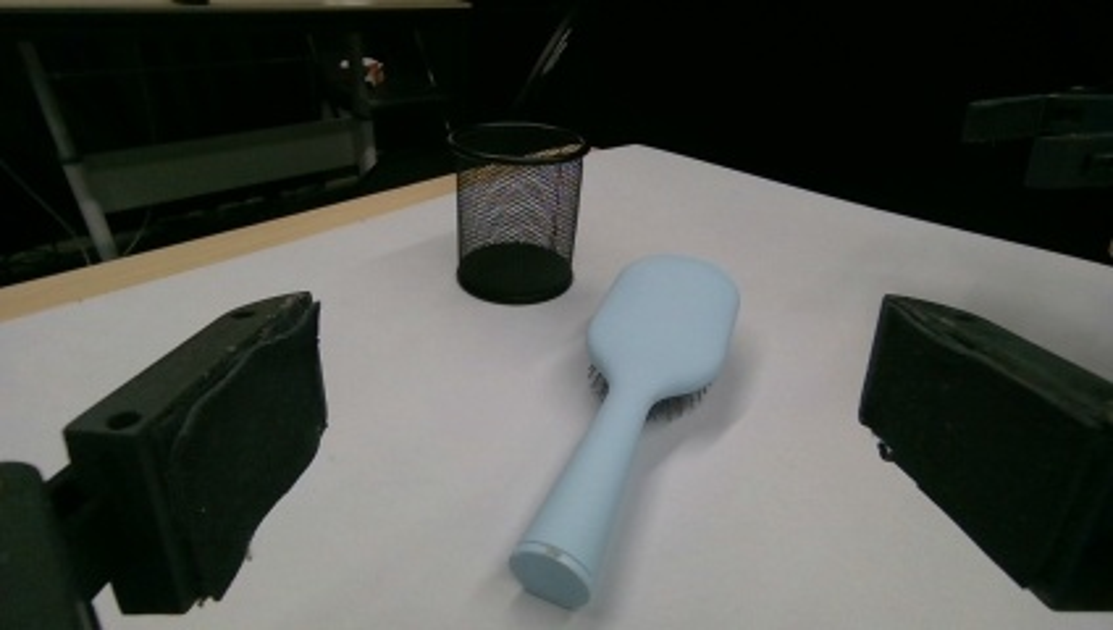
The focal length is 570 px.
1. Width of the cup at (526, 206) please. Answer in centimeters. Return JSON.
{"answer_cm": 7.7}
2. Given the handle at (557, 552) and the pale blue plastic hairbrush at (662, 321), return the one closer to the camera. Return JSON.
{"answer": "handle"}
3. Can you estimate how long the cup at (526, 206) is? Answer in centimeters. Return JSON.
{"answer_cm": 12.9}
